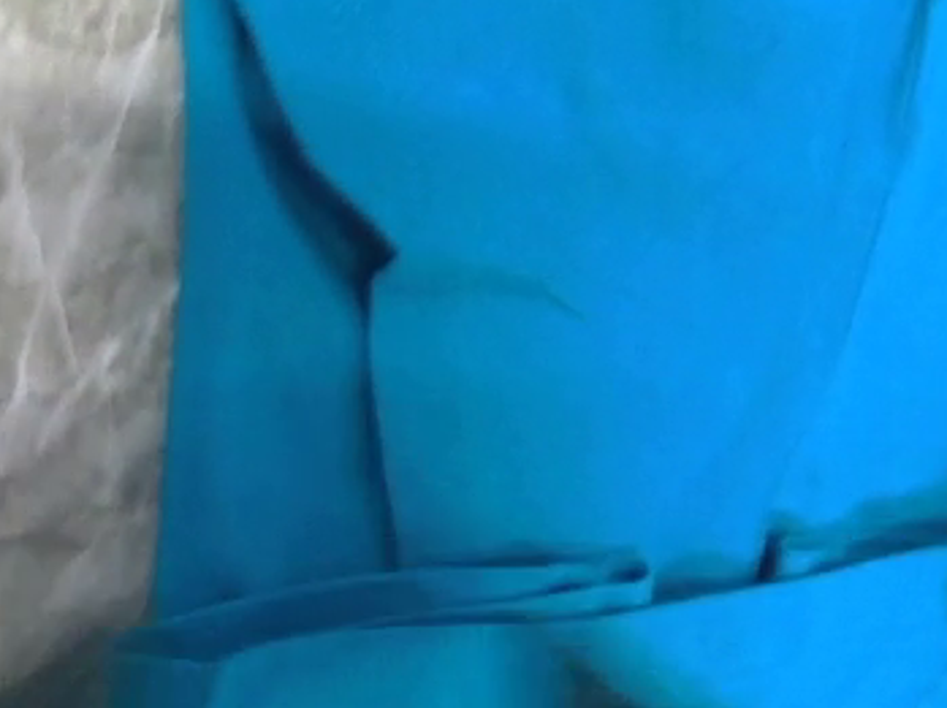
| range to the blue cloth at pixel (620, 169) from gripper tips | 4 inches |
